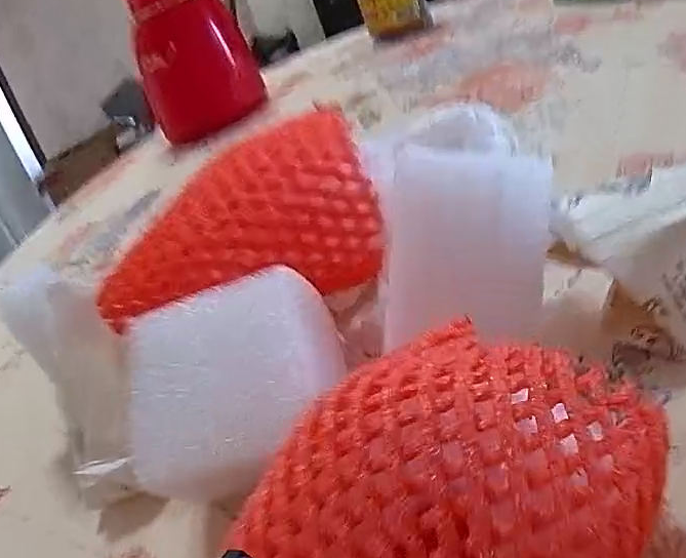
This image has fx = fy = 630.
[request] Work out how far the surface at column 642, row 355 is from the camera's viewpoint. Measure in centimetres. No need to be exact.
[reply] 21 centimetres.
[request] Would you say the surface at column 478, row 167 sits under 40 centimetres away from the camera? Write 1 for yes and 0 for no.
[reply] 1
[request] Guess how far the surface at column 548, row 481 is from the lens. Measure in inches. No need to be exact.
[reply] 5 inches.
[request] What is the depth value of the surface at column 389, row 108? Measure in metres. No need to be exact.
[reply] 0.56 metres.
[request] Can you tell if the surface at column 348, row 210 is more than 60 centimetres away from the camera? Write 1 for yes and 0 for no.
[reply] 0
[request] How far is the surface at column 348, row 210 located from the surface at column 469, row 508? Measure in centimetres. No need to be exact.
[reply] 14 centimetres.
